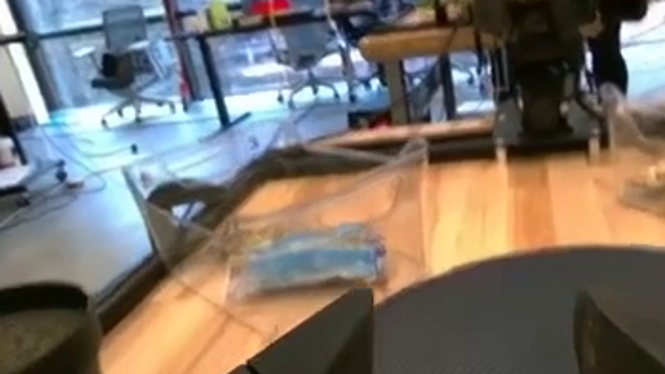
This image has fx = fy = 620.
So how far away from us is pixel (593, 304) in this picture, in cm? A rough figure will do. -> roughly 9 cm
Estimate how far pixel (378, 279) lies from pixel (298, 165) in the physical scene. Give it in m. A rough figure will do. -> roughly 0.34 m
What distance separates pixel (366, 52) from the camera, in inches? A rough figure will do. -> roughly 82 in
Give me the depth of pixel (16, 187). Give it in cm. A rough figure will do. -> roughly 383 cm
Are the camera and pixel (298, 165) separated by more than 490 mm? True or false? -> true
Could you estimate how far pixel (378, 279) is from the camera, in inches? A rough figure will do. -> roughly 20 in
